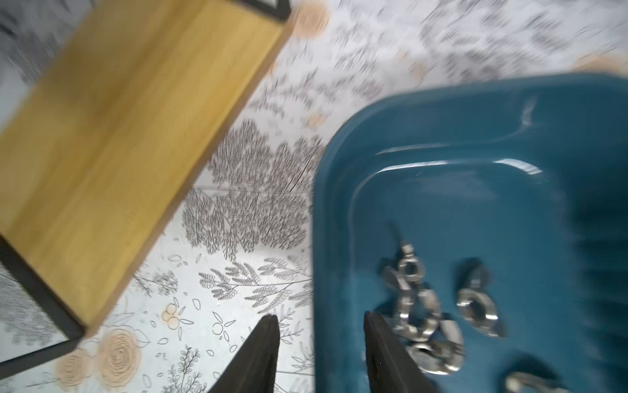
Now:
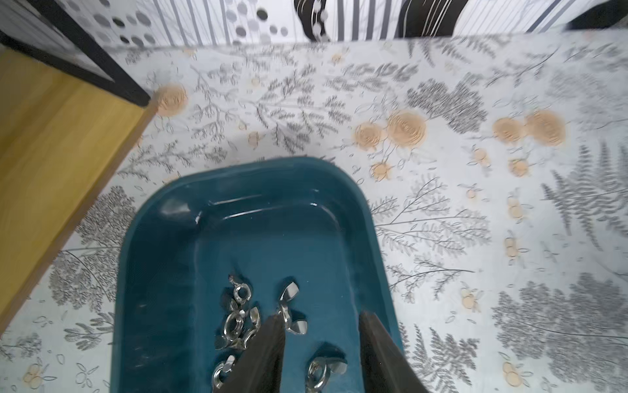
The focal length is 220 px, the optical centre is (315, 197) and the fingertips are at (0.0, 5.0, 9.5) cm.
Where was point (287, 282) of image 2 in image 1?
[472, 264]
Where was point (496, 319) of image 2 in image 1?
out of view
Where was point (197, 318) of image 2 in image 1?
[354, 290]
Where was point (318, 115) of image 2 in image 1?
[513, 41]
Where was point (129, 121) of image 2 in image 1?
[265, 42]
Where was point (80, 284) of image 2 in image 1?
[213, 227]
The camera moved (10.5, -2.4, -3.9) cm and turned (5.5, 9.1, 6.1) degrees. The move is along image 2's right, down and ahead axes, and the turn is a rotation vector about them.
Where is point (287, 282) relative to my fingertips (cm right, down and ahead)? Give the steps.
In image 1: (472, 264)
Lens distortion: small
With the camera's turn undone = (472, 264) rotated by (-5.5, -9.1, -6.1) degrees = (435, 266)
Parallax in x = 435 − 287 = 148 px
Pixels from centre = 435 − 315 = 120 px
Depth = (focal length × move right − pixels from centre × move ahead) / parallax = (220 × 10.5 − 120 × (-3.9)) / 148 = (2310 − (-468)) / 148 = 2778 / 148 = 18.8 cm
Right of the camera ≈ -2.4 cm
Down from the camera ≈ 6.8 cm
From the fingertips = (right, down, depth) − fingertips = (-2.4, 6.8, 18.8) − (0.0, 5.0, 9.5) = (-2.4, 1.8, 9.3) cm
Between the fingers? no
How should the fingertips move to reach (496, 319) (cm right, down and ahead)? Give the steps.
In image 1: out of view, so can't triangulate
Depth ≈ 18.1 cm
Right of the camera ≈ 14.8 cm
Down from the camera ≈ 9.4 cm
From the fingertips = (right, down, depth) − fingertips = (14.8, 9.4, 18.1) − (0.0, 5.0, 9.5) = (14.8, 4.4, 8.6) cm
Between the fingers? no
